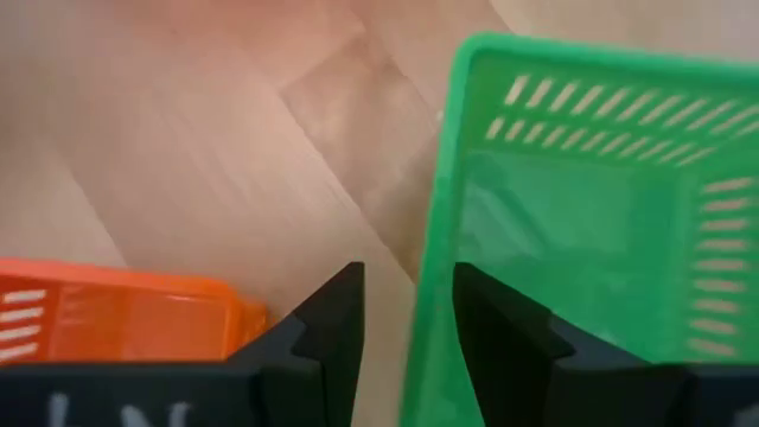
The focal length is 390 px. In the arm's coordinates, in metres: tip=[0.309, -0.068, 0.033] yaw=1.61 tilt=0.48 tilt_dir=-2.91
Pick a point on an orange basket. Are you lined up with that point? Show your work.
Orange basket: pixel (85, 313)
Going straight down, the gripper lands at: (416, 272)
Gap right in the picture ≈ -0.136 m
Gap up in the picture ≈ -0.019 m
Picture right, in the arm's axes = (cos(yaw), sin(yaw)) = (cos(1.61), sin(1.61)) = (-0.039, 0.999)
Picture up, in the arm's axes = (-sin(yaw), cos(yaw)) = (-0.999, -0.039)
Move = gap right × picture right + gap up × picture up = -0.136 × (-0.039, 0.999) + (-0.019) × (-0.999, -0.039) = (0.024, -0.135) m
Target = tip + move = (0.309, -0.068) + (0.024, -0.135) = (0.333, -0.203) m
Length of the move = √(0.024² + (-0.135)²) = 0.137 m
Lined up (within 0.02 m)? 0.137 ≥ 0.02, so no
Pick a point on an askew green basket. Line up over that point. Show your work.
Askew green basket: pixel (597, 179)
Going straight down, the gripper lands at: (416, 272)
Gap right in the picture ≈ 0.073 m
Gap up in the picture ≈ 0.037 m
Picture right, in the arm's axes = (cos(yaw), sin(yaw)) = (cos(1.61), sin(1.61)) = (-0.039, 0.999)
Picture up, in the arm's axes = (-sin(yaw), cos(yaw)) = (-0.999, -0.039)
Move = gap right × picture right + gap up × picture up = 0.073 × (-0.039, 0.999) + 0.037 × (-0.999, -0.039) = (-0.040, 0.071) m
Target = tip + move = (0.309, -0.068) + (-0.040, 0.071) = (0.269, 0.003) m
Length of the move = √((-0.040)² + 0.071²) = 0.081 m
Already lined up (within 0.02 m)? 0.081 ≥ 0.02, so no
